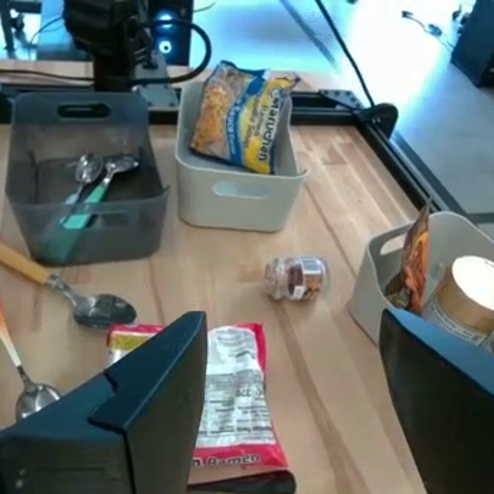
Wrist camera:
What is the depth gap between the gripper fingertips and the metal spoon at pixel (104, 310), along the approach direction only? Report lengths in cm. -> Close to 26.3 cm.
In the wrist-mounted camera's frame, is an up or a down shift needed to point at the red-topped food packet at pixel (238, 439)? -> Down in the wrist-cam view.
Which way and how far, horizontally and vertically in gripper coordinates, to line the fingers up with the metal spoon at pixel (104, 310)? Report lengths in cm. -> Go 14.4 cm left and 12.8 cm down.
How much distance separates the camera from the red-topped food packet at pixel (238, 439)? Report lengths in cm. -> About 32.9 cm.
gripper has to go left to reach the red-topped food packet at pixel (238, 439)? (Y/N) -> Y.
